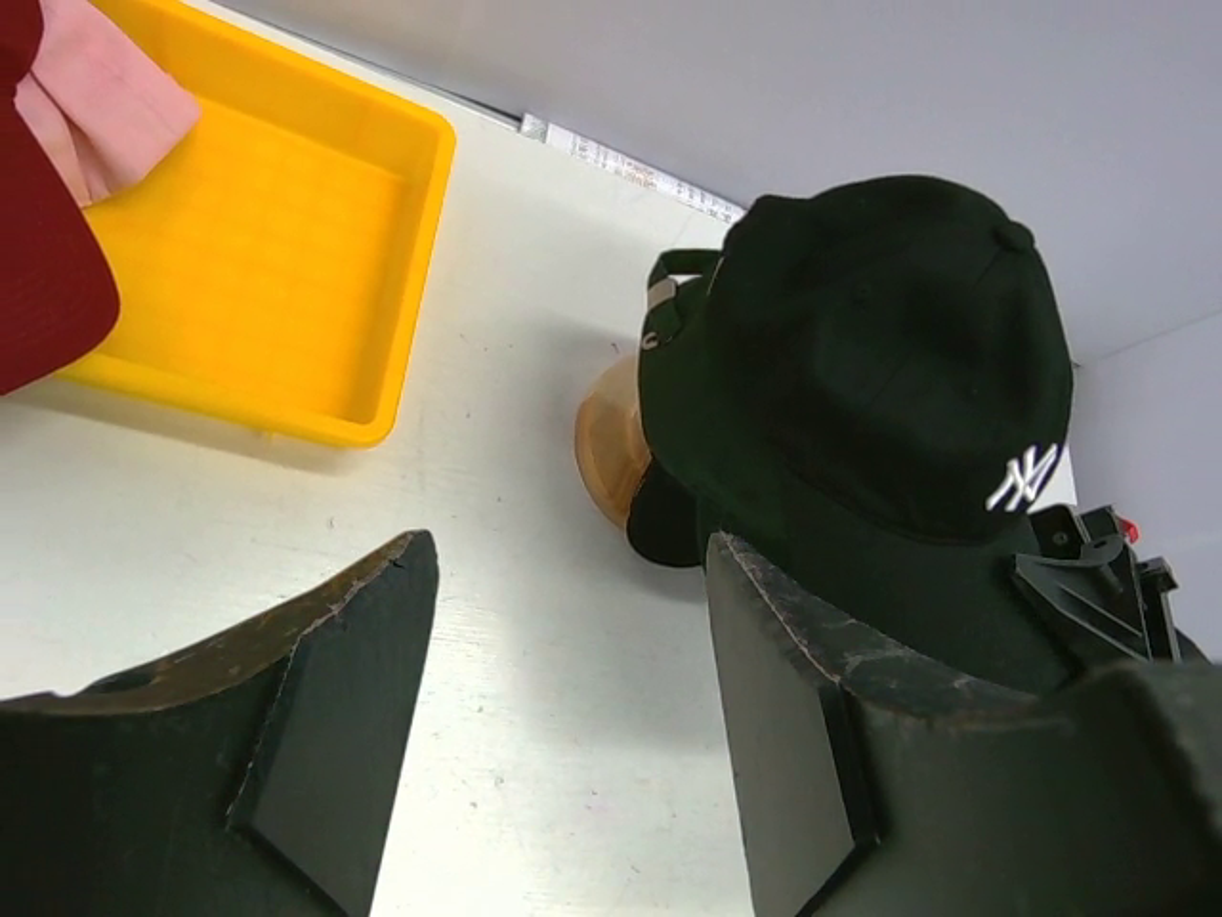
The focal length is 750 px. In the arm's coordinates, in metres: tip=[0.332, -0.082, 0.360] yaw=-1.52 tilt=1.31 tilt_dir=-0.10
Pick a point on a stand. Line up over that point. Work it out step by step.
Stand: pixel (608, 440)
Going straight down, the gripper lands at: (305, 691)
Error right in the picture ≈ 0.182 m
Error up in the picture ≈ 0.183 m
Picture right, in the arm's axes = (cos(yaw), sin(yaw)) = (cos(-1.52), sin(-1.52)) = (0.051, -0.999)
Picture up, in the arm's axes = (-sin(yaw), cos(yaw)) = (0.999, 0.051)
Move = error right · picture right + error up · picture up = 0.182 · (0.051, -0.999) + 0.183 · (0.999, 0.051) = (0.192, -0.172) m
Target = tip + move = (0.332, -0.082) + (0.192, -0.172) = (0.524, -0.254) m
Length of the move = √(0.192² + (-0.172)²) = 0.258 m
Lined up before the move (within 0.02 m)? 0.258 ≥ 0.02, so no
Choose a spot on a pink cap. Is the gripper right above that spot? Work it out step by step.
Pink cap: pixel (105, 96)
Going straight down, the gripper lands at: (305, 691)
Error right in the picture ≈ -0.162 m
Error up in the picture ≈ 0.309 m
Picture right, in the arm's axes = (cos(yaw), sin(yaw)) = (cos(-1.52), sin(-1.52)) = (0.051, -0.999)
Picture up, in the arm's axes = (-sin(yaw), cos(yaw)) = (0.999, 0.051)
Move = error right · picture right + error up · picture up = -0.162 · (0.051, -0.999) + 0.309 · (0.999, 0.051) = (0.300, 0.178) m
Target = tip + move = (0.332, -0.082) + (0.300, 0.178) = (0.632, 0.096) m
Length of the move = √(0.300² + 0.178²) = 0.349 m
Lined up (within 0.02 m)? 0.349 ≥ 0.02, so no
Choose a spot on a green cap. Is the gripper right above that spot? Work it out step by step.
Green cap: pixel (898, 593)
Going straight down, the gripper lands at: (305, 691)
Error right in the picture ≈ 0.220 m
Error up in the picture ≈ 0.035 m
Picture right, in the arm's axes = (cos(yaw), sin(yaw)) = (cos(-1.52), sin(-1.52)) = (0.051, -0.999)
Picture up, in the arm's axes = (-sin(yaw), cos(yaw)) = (0.999, 0.051)
Move = error right · picture right + error up · picture up = 0.220 · (0.051, -0.999) + 0.035 · (0.999, 0.051) = (0.046, -0.218) m
Target = tip + move = (0.332, -0.082) + (0.046, -0.218) = (0.378, -0.300) m
Length of the move = √(0.046² + (-0.218)²) = 0.223 m
Lined up (within 0.02 m)? 0.223 ≥ 0.02, so no
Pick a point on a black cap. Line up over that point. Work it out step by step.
Black cap: pixel (888, 344)
Going straight down, the gripper lands at: (305, 691)
Error right in the picture ≈ 0.189 m
Error up in the picture ≈ 0.137 m
Picture right, in the arm's axes = (cos(yaw), sin(yaw)) = (cos(-1.52), sin(-1.52)) = (0.051, -0.999)
Picture up, in the arm's axes = (-sin(yaw), cos(yaw)) = (0.999, 0.051)
Move = error right · picture right + error up · picture up = 0.189 · (0.051, -0.999) + 0.137 · (0.999, 0.051) = (0.147, -0.182) m
Target = tip + move = (0.332, -0.082) + (0.147, -0.182) = (0.479, -0.264) m
Length of the move = √(0.147² + (-0.182)²) = 0.234 m
Lined up before the move (within 0.02 m)? 0.234 ≥ 0.02, so no
